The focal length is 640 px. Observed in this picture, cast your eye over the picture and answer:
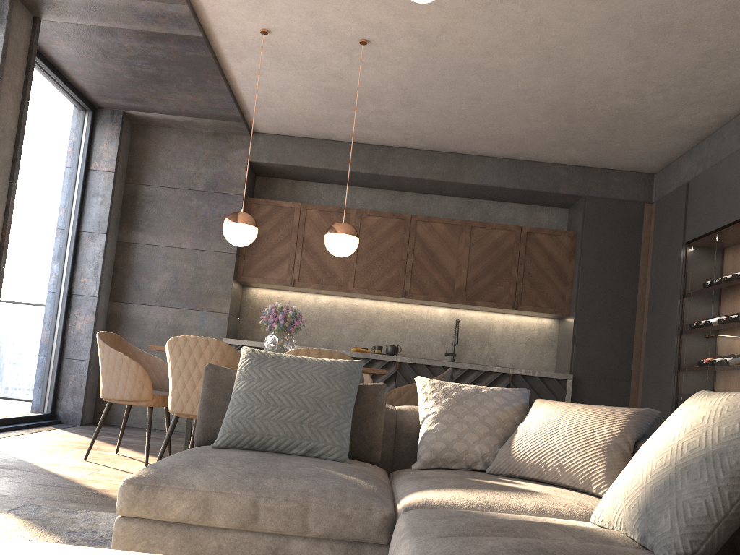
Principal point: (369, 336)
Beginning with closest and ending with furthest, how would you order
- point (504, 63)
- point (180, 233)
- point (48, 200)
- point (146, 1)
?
1. point (146, 1)
2. point (504, 63)
3. point (48, 200)
4. point (180, 233)

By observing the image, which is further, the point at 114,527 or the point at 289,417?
the point at 289,417

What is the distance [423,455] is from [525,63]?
3.29 metres

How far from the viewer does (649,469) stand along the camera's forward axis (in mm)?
1531

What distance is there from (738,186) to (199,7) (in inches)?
163

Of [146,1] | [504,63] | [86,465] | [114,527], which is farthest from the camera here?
[504,63]

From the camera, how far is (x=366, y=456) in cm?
264

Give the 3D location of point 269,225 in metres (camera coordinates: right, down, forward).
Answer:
(-1.03, -1.13, 6.50)

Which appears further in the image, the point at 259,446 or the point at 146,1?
the point at 146,1

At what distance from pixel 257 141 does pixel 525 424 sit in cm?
486

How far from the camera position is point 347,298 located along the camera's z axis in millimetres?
6800

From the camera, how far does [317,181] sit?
686cm

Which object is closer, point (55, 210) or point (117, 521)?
point (117, 521)

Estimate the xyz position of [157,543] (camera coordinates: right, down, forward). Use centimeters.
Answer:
(-63, 62, 190)

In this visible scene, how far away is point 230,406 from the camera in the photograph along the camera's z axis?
8.20 feet

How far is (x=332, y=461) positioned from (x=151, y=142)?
5.14 m

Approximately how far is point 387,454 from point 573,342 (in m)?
4.05

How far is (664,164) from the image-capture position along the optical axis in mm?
6147

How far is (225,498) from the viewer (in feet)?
6.25

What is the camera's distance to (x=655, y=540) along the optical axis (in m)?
1.35

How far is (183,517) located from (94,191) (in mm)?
4993

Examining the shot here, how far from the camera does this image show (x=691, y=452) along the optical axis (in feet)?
4.68

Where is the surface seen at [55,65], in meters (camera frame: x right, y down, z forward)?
(-2.60, -2.24, 5.28)
